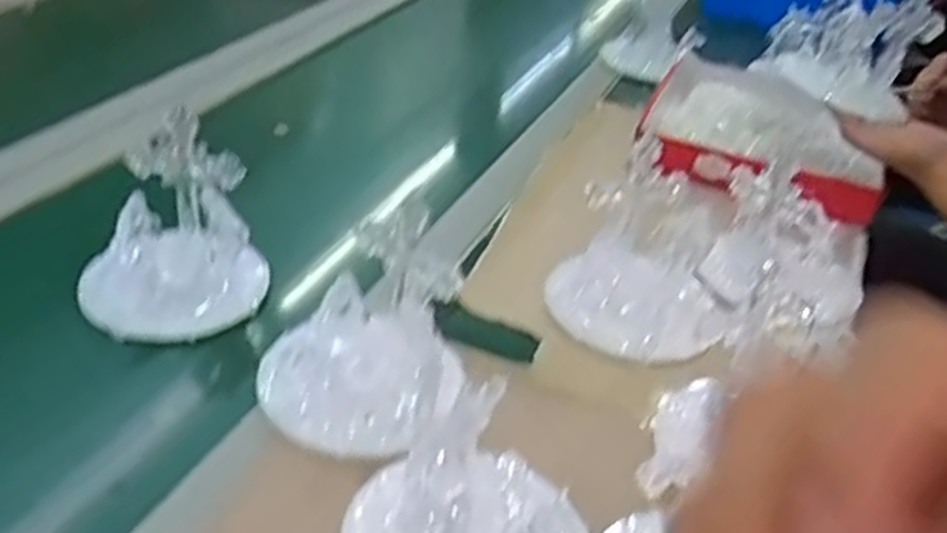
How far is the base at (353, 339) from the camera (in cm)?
55.1
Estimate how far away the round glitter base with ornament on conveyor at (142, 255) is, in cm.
64.0
